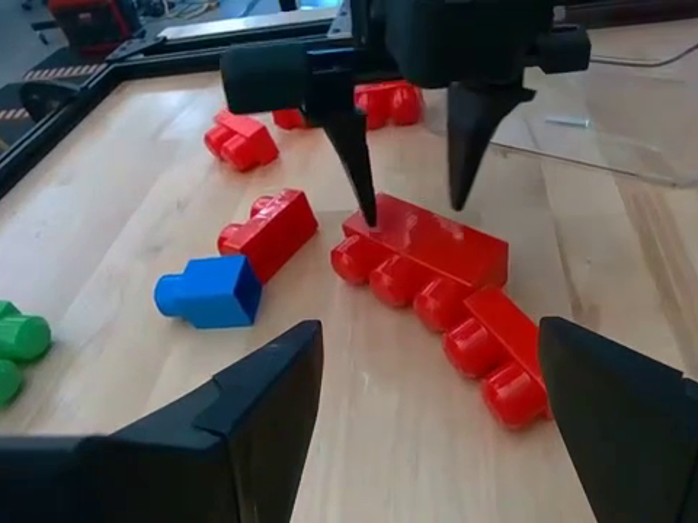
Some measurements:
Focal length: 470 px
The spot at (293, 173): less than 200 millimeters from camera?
No.
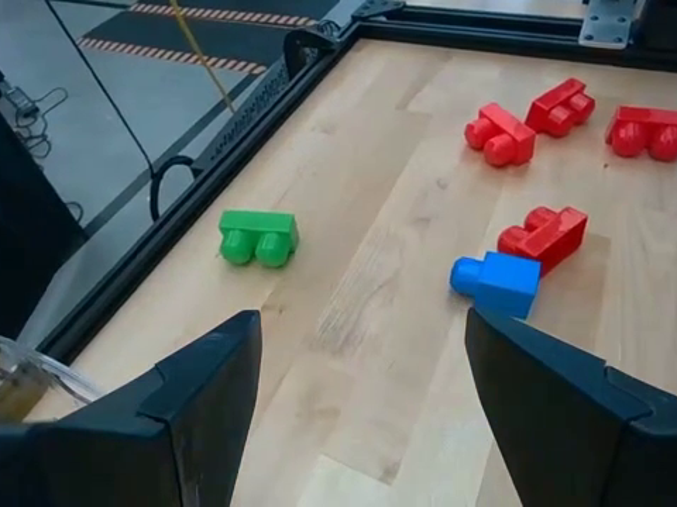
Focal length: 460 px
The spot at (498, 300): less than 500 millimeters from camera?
Yes.
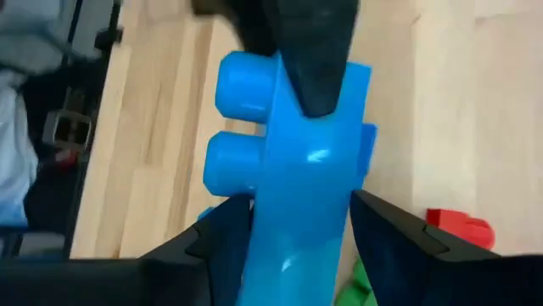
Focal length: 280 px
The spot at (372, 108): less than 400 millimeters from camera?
Yes.
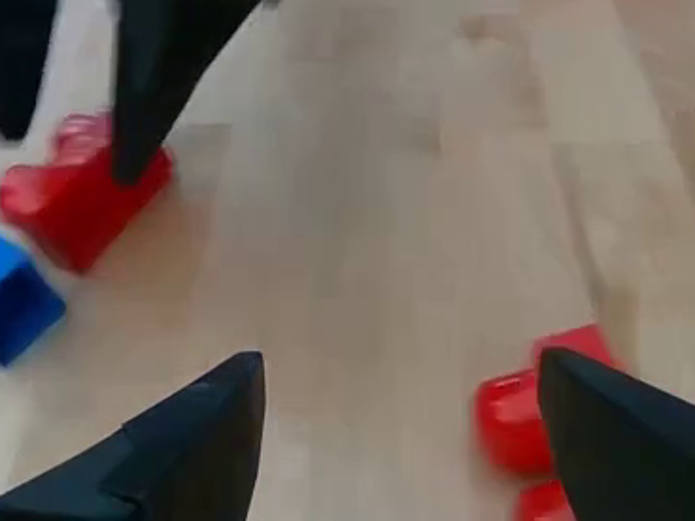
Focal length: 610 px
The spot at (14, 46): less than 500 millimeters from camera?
Yes.
